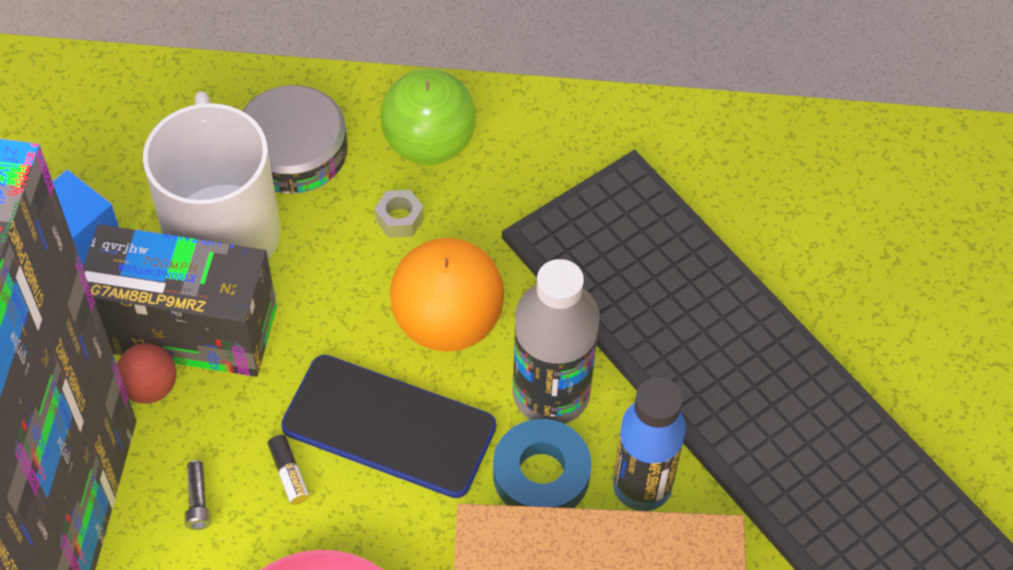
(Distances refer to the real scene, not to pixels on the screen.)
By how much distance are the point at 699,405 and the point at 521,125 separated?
11.37 inches

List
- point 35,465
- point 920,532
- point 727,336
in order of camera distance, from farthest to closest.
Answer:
point 727,336 > point 920,532 > point 35,465

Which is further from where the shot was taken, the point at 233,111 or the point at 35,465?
the point at 233,111

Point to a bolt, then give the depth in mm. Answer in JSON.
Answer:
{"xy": [196, 498], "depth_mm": 1221}

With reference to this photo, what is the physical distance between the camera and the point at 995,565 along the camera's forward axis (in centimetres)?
120.2

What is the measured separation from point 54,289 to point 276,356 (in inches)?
11.00

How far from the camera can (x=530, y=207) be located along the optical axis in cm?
137.0

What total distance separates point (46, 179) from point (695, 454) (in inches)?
19.75

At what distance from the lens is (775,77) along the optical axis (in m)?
2.46

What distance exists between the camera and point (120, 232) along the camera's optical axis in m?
1.26

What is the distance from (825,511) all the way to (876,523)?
35mm

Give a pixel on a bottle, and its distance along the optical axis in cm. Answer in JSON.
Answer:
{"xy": [555, 344], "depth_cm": 117.7}

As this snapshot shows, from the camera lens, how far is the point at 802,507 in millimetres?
1223

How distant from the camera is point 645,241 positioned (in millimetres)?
1336

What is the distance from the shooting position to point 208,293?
1231mm

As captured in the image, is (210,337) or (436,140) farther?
(436,140)

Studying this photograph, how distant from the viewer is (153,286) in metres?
1.23

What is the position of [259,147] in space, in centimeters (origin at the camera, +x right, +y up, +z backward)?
(-18.1, 10.1, -129.8)

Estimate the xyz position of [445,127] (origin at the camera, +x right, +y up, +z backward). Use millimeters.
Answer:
(-46, 119, -1340)
